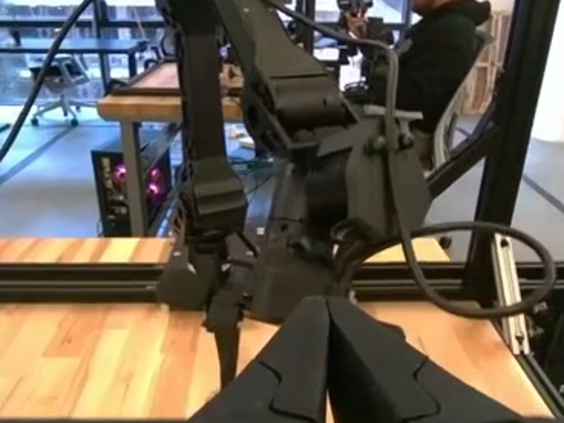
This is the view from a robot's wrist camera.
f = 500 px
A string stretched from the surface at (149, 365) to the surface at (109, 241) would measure 32 centimetres.
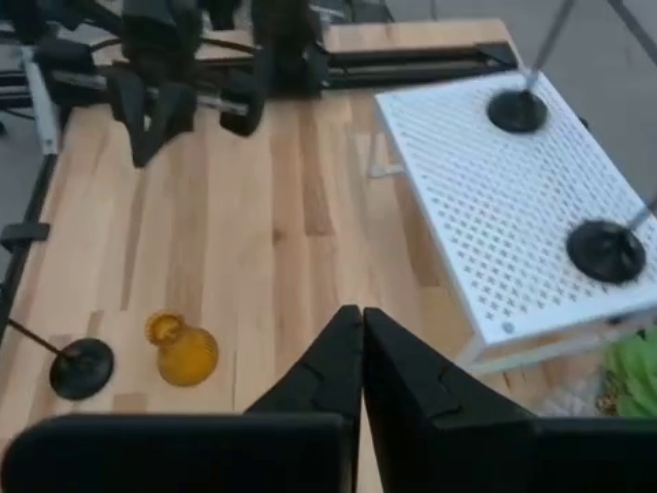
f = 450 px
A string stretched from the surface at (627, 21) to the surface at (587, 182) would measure 257 centimetres.
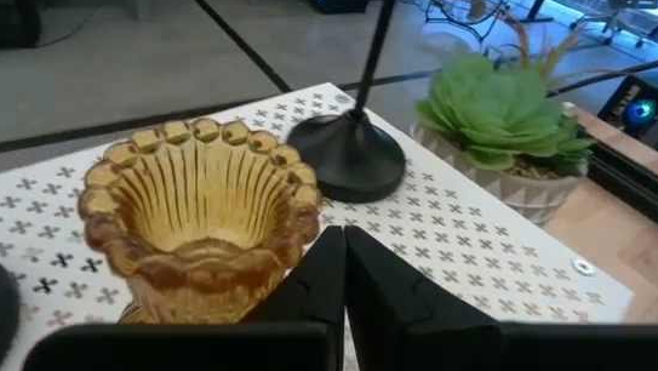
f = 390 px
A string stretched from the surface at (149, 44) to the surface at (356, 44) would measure 145 centimetres.
